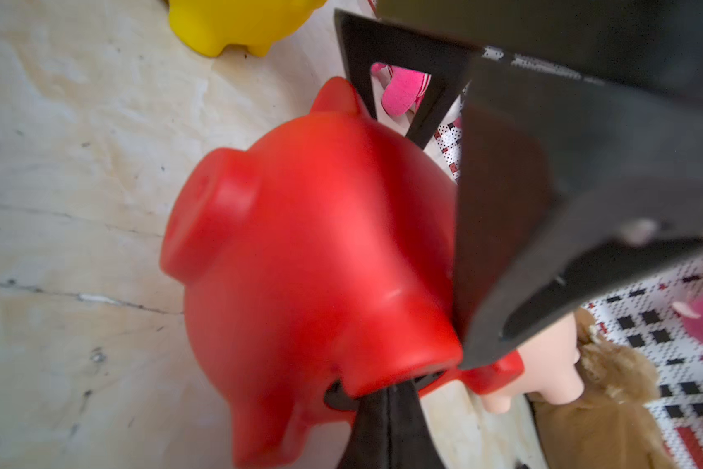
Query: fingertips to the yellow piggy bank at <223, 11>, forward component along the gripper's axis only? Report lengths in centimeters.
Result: For the fingertips to be even with the yellow piggy bank at <223, 11>, the arm must advance 12.0 centimeters.
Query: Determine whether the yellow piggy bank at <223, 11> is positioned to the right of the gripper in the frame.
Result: no
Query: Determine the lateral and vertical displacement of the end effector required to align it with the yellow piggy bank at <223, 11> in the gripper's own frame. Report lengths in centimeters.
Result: The alignment correction needed for the yellow piggy bank at <223, 11> in the end effector's frame is 9.0 centimeters to the left and 11.6 centimeters up.
